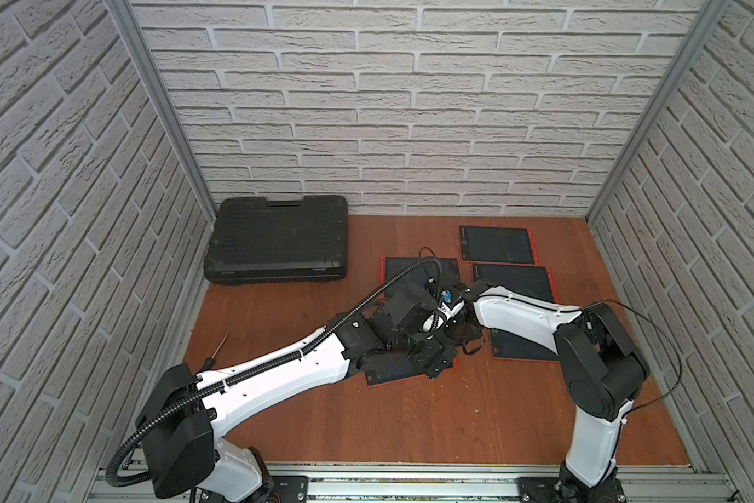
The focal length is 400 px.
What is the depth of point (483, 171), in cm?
115.2
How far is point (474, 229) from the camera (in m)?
1.195
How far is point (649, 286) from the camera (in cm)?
100.7
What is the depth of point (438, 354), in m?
0.666
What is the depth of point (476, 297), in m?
0.687
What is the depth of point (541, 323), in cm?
56.4
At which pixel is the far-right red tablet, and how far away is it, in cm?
(498, 244), 116.1 cm
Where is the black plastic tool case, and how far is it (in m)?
(252, 239), 1.069 m
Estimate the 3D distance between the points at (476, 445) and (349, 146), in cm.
79.4
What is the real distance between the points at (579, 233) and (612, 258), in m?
0.118
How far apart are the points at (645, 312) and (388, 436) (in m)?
0.729
